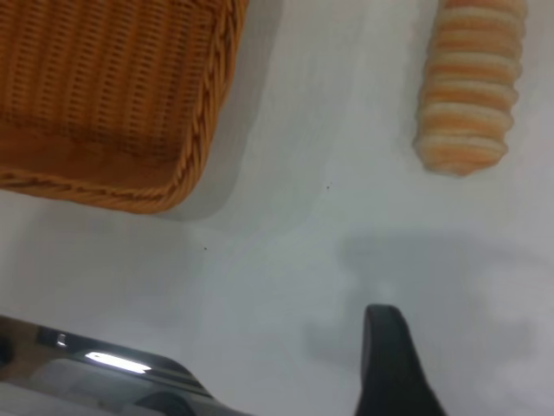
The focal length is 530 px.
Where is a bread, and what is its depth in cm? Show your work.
Pixel: (467, 86)
Edge pixels: (424, 78), (516, 91)
Size in pixels = sqrt((516 - 424)^2 + (91 - 78)^2) = 93 px
True size ≈ 6.0 cm
Distance from the camera = focal length * true size / size in pixels = 530 * 6.0 / 93 = 34.2 cm
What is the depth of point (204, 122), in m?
0.309
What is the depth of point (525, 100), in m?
0.383
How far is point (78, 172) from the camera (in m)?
0.326
